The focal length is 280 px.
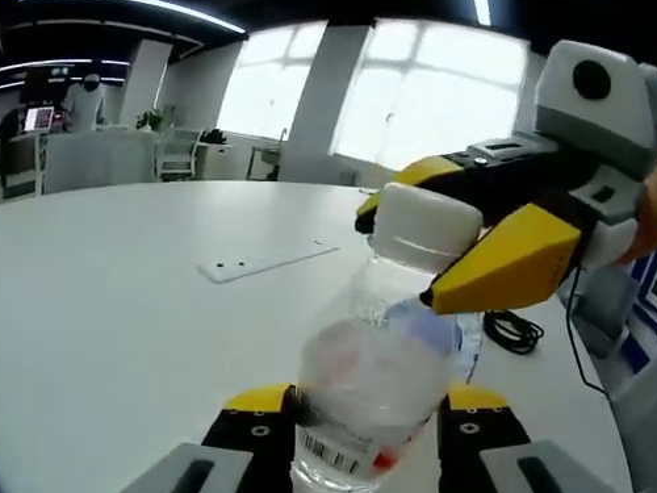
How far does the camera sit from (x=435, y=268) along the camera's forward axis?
0.070m

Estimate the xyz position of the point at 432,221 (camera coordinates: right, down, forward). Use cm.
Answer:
(2.7, -0.7, 6.9)

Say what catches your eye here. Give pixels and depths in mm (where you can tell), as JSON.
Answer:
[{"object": "clear plastic bottle", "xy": [365, 399]}, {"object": "white table", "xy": [109, 320]}, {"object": "blue-labelled bottle", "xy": [467, 326], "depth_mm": 335}, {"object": "white power strip", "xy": [267, 262], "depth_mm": 418}, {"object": "white cap", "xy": [427, 224], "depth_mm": 69}, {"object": "black coiled cable", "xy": [513, 334]}]

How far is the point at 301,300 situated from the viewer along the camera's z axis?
0.341m

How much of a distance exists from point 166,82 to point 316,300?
23.690ft

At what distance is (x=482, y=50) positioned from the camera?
189.8cm

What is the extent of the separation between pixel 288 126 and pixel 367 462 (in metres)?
3.619

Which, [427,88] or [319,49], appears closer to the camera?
[427,88]

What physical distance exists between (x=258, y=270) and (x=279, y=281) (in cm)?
3.9

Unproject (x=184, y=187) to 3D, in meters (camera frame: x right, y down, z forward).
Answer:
(-0.440, -0.182, 0.746)

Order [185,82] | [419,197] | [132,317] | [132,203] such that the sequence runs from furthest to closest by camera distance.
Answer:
1. [185,82]
2. [132,203]
3. [132,317]
4. [419,197]

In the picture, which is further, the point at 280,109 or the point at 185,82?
the point at 185,82

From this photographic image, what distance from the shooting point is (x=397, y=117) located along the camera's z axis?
8.223ft

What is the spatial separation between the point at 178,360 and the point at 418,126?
2.726 metres

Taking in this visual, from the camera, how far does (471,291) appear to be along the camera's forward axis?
61 millimetres

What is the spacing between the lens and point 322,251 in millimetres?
518

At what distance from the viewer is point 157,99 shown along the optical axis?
455.6cm

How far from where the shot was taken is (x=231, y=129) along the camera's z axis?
12.757ft
